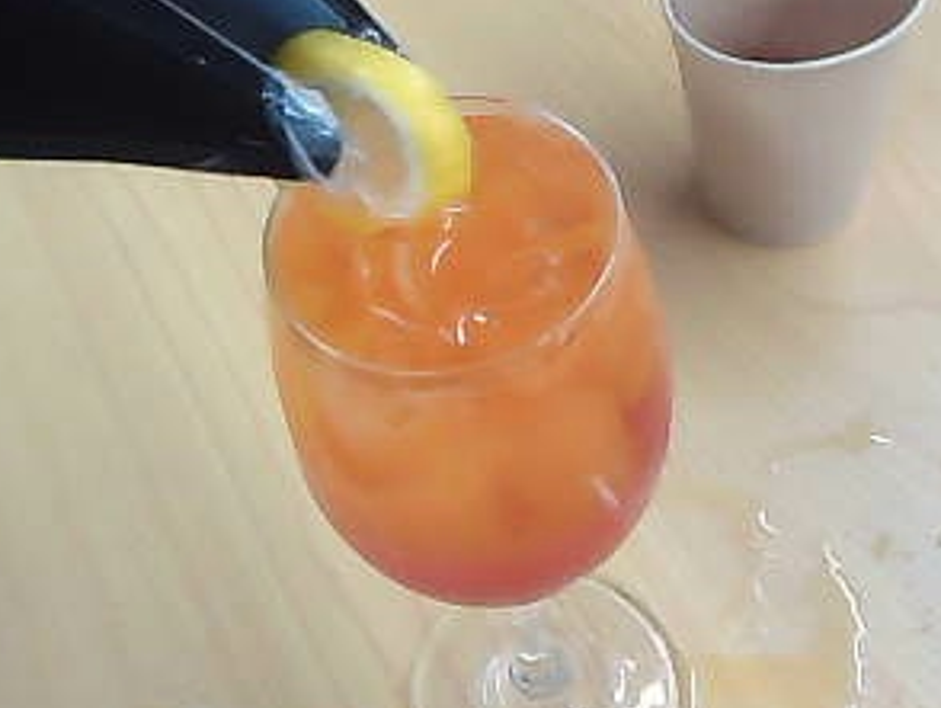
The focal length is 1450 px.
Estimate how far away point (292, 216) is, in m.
0.27
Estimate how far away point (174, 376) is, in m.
0.50
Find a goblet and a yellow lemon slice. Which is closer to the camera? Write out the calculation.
Goblet: pixel (472, 379), depth ≈ 23.8 cm
Yellow lemon slice: pixel (388, 120), depth ≈ 26.4 cm
Depths: 23.8 < 26.4
Closer to the camera: goblet
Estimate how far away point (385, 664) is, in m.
0.42
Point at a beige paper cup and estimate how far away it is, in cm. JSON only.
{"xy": [792, 75], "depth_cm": 41.6}
